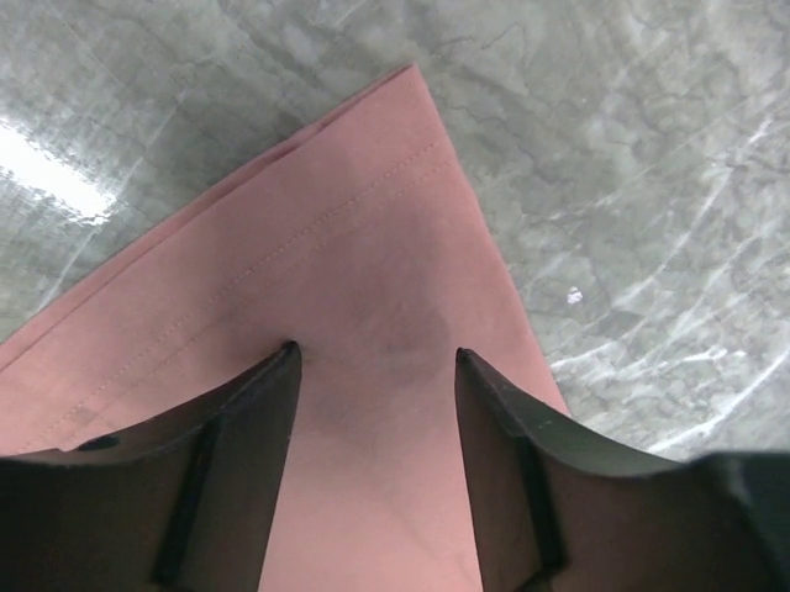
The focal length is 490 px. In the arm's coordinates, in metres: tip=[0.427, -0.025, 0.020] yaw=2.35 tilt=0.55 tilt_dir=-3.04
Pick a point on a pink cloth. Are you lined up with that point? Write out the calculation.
Pink cloth: at (347, 246)
Spot straight below the gripper: (366, 343)
Gap right in the image ~ -0.005 m
Gap up in the image ~ 0.033 m
Image right, in the arm's axes = (cos(yaw), sin(yaw)) = (cos(2.35), sin(2.35)) = (-0.703, 0.711)
Image up, in the arm's axes = (-sin(yaw), cos(yaw)) = (-0.711, -0.703)
Move = gap right * image right + gap up * image up = -0.005 * (-0.703, 0.711) + 0.033 * (-0.711, -0.703) = (-0.020, -0.027) m
New position = tip + move = (0.427, -0.025) + (-0.020, -0.027) = (0.407, -0.052) m
Distance to move = sqrt((-0.020)**2 + (-0.027)**2) = 0.034 m
Lined up (within 0.02 m)? 0.034 >= 0.02, so no
